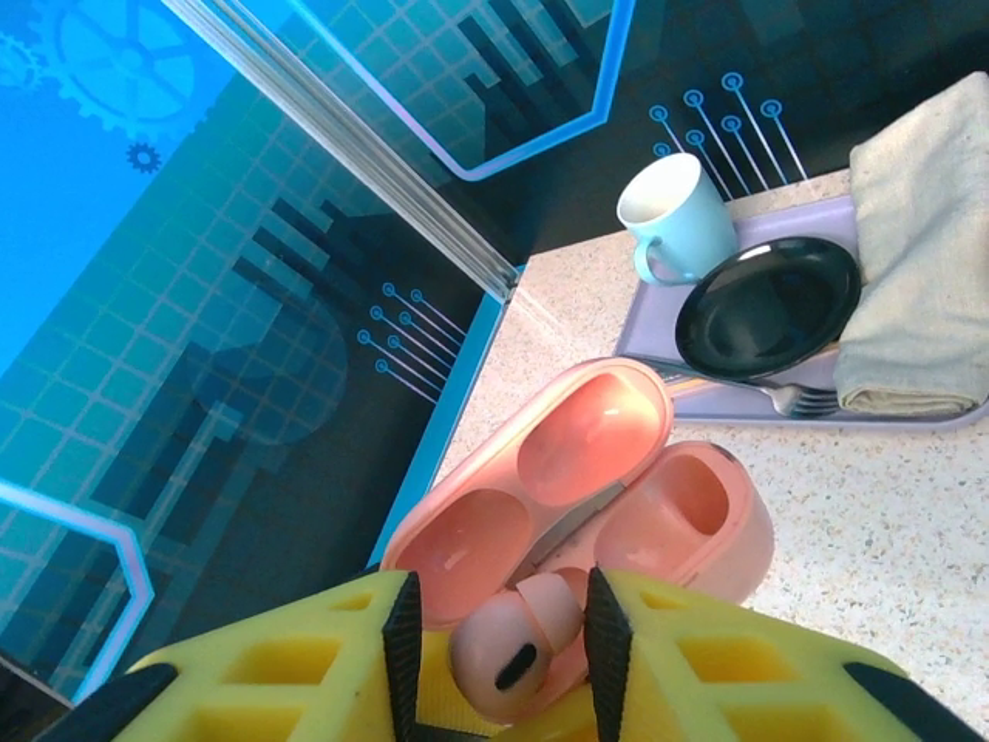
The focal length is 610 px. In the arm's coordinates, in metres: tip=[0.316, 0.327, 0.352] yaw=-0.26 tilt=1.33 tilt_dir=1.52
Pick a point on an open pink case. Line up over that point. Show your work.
Open pink case: pixel (597, 416)
Where the gripper would land: (505, 602)
Error right in the picture ≈ 0.020 m
Error up in the picture ≈ 0.027 m
Picture right, in the arm's axes = (cos(yaw), sin(yaw)) = (cos(-0.26), sin(-0.26)) = (0.966, -0.257)
Picture up, in the arm's axes = (-sin(yaw), cos(yaw)) = (0.257, 0.966)
Move = error right · picture right + error up · picture up = 0.020 · (0.966, -0.257) + 0.027 · (0.257, 0.966) = (0.026, 0.021) m
Target = tip + move = (0.316, 0.327) + (0.026, 0.021) = (0.342, 0.348) m
Length of the move = √(0.026² + 0.021²) = 0.033 m
Lined up before moving (within 0.02 m)? 0.033 ≥ 0.02, so no
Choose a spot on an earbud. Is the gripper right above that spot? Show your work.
Earbud: pixel (512, 659)
Where the gripper would land: (505, 602)
Error right in the picture ≈ 0.000 m
Error up in the picture ≈ -0.008 m
Picture right, in the arm's axes = (cos(yaw), sin(yaw)) = (cos(-0.26), sin(-0.26)) = (0.966, -0.257)
Picture up, in the arm's axes = (-sin(yaw), cos(yaw)) = (0.257, 0.966)
Move = error right · picture right + error up · picture up = 0.000 · (0.966, -0.257) + (-0.008) · (0.257, 0.966) = (-0.002, -0.008) m
Target = tip + move = (0.316, 0.327) + (-0.002, -0.008) = (0.314, 0.319) m
Length of the move = √((-0.002)² + (-0.008)²) = 0.008 m
Lined up (within 0.02 m)? 0.008 < 0.02, so yes
